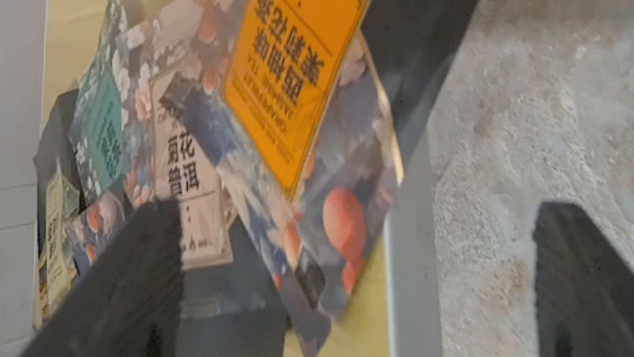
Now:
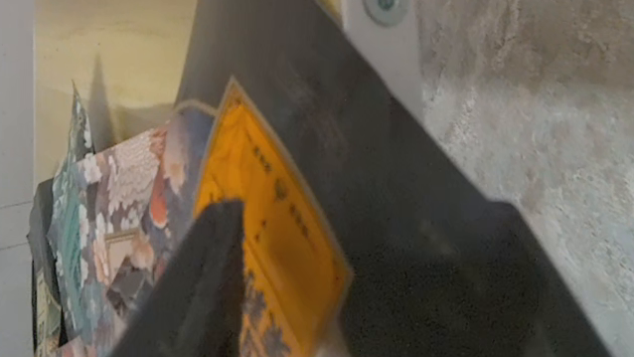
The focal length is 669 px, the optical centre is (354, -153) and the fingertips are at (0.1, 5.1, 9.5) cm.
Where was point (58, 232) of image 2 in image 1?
[82, 124]
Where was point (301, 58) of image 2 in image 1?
out of view
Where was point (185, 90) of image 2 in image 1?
out of view
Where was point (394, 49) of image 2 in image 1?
out of view
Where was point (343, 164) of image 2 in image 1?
out of view
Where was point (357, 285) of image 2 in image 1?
[375, 2]
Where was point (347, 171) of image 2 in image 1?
out of view
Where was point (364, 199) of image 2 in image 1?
out of view
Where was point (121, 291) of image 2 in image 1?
[173, 99]
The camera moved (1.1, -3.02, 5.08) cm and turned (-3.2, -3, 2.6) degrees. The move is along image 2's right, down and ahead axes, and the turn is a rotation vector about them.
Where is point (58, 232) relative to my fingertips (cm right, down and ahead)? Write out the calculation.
Match in image 1: (82, 124)
Lens distortion: small
Corrected for the turn = (82, 124) rotated by (3.2, 3, -2.6) degrees = (139, 87)
Disparity in y = 87 - 232 = -145 px
Pixels from centre = 87 - (-153) = 240 px
Depth = (focal length * move down - pixels from centre * move ahead) / disparity = (669 * (-3.02) - 240 * 5.08) / (-145) = (-2020.38 - 1219.2) / (-145) = -3239.58 / (-145) = 22.3 cm
Right of the camera ≈ -9.9 cm
Down from the camera ≈ 11.9 cm
Offset = (right, down, depth) - fingertips = (-9.9, 11.9, 22.3) - (0.1, 5.1, 9.5) = (-10.0, 6.8, 12.8) cm
Between the fingers? no
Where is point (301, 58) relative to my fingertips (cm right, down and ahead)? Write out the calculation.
Match in image 1: out of view, so can't triangulate
Estimated depth ≈ 9.9 cm
Right of the camera ≈ -0.8 cm
Down from the camera ≈ 2.9 cm
Offset = (right, down, depth) - fingertips = (-0.8, 2.9, 9.9) - (0.1, 5.1, 9.5) = (-0.9, -2.2, 0.4) cm
Between the fingers? maybe
